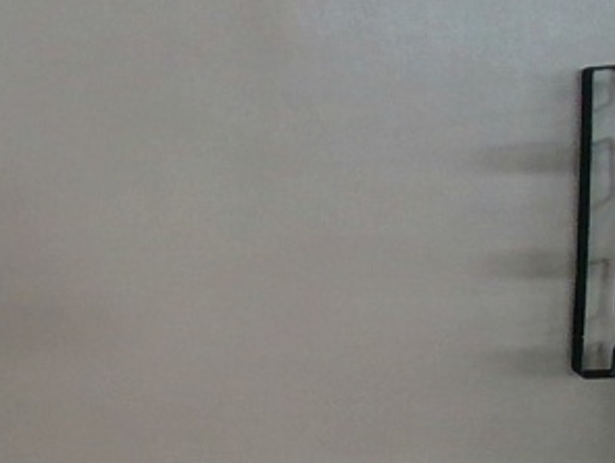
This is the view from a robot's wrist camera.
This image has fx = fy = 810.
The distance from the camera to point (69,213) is 54.9 cm.
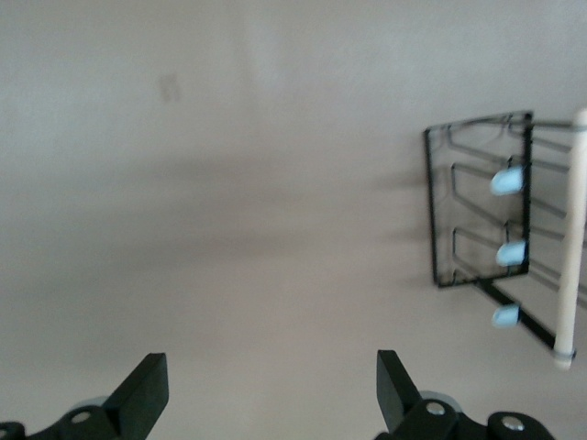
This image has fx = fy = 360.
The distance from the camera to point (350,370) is 55.8 cm.
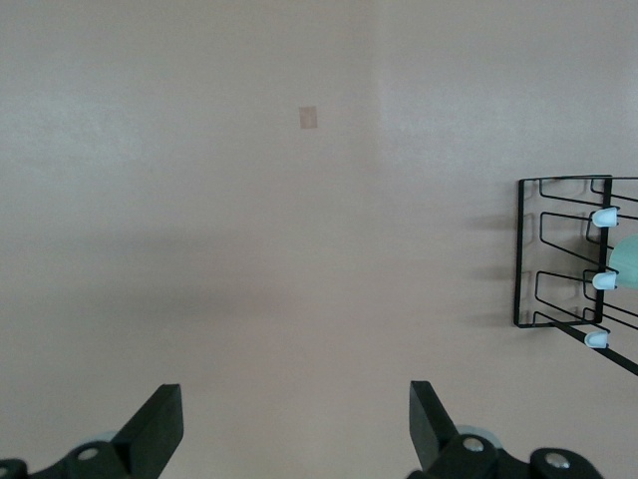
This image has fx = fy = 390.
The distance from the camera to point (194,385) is 60.6 cm.
